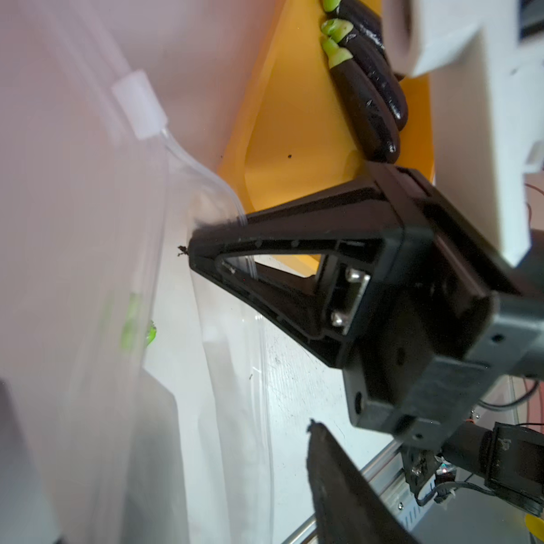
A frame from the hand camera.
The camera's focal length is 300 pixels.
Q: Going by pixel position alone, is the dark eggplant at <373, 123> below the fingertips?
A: no
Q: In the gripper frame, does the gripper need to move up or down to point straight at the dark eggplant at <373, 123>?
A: up
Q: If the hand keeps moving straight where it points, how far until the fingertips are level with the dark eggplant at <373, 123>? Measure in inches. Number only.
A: 13.2
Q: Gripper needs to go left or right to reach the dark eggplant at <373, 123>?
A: right
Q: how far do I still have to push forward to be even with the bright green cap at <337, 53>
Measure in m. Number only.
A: 0.360
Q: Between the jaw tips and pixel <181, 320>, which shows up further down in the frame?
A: the jaw tips
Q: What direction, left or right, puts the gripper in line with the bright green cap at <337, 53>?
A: right
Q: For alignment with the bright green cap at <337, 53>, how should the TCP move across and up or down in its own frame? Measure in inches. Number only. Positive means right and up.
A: [4.9, 5.4]
